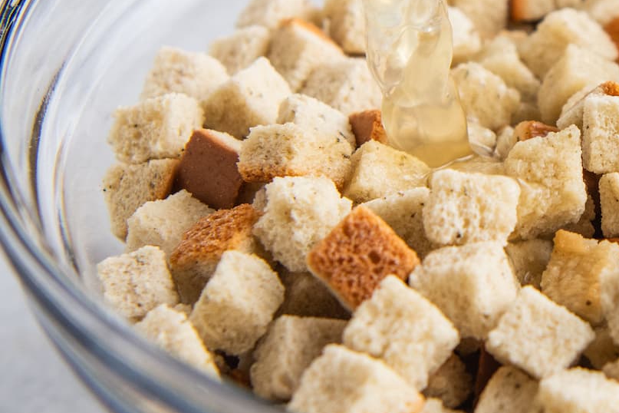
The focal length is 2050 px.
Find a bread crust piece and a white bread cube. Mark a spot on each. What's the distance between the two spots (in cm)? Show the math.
Bread crust piece: at (360, 257), depth ≈ 31.2 cm
White bread cube: at (357, 396), depth ≈ 28.7 cm
Difference in the image plane ≈ 1.7 cm
Depth difference = 31.2 - 28.7 = 2.5 cm
Distance = √(difference in the image plane² + depth difference²) = √(1.7² + 2.5²) = 3.0 cm
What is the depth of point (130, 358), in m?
0.260
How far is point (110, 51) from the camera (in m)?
0.378
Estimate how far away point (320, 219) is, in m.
0.323
